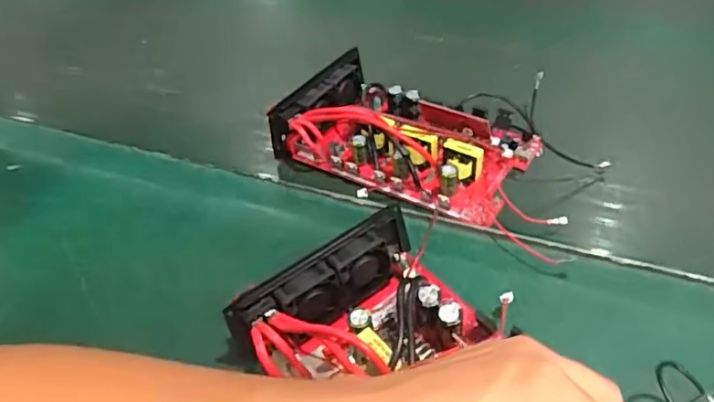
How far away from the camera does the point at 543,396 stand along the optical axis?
0.224 metres

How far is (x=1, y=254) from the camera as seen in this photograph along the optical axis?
1.638 ft

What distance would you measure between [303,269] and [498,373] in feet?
0.558

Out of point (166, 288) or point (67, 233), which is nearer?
point (166, 288)

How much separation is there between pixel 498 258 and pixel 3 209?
43.0 cm

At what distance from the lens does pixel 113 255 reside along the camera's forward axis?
48.7 centimetres

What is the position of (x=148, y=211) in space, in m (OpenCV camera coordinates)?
(-0.179, 0.009, 0.516)

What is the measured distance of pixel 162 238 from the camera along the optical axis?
0.490 m

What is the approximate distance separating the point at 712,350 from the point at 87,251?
1.552 ft

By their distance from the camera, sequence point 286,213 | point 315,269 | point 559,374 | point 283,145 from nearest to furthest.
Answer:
point 559,374 → point 315,269 → point 286,213 → point 283,145

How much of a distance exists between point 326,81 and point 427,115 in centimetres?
10.4

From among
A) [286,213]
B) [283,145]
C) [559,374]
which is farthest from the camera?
[283,145]

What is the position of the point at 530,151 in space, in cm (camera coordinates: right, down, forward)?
(16.0, -4.6, 52.0)

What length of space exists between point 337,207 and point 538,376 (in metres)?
0.289

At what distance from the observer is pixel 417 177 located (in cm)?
51.1

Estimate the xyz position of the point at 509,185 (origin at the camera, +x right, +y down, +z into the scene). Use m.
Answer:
(0.135, -0.013, 0.503)

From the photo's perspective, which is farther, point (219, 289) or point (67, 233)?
point (67, 233)

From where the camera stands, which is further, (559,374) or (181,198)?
(181,198)

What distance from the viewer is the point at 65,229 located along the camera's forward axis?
0.514 metres

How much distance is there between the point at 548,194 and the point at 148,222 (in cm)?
34.3

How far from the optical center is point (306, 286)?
37.0 centimetres

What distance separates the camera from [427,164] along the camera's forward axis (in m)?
0.515

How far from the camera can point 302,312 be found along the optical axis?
372 mm
